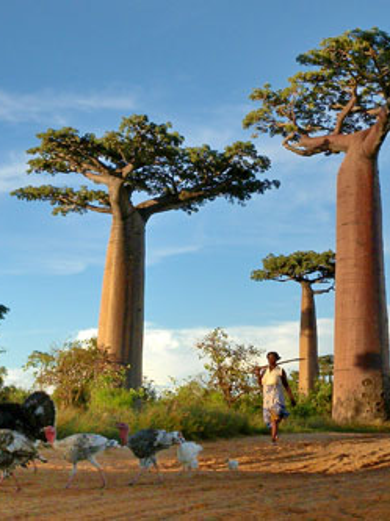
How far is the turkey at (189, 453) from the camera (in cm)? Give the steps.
Endpoints: (189, 441), (189, 470)
True size ≈ 29.9 cm
Apparent size = 470 - 441 = 29 px
Focal length ≈ 660 px
Distance from the camera = focal length · true size / apparent size = 660 · 29.9 / 29 = 680.5 cm
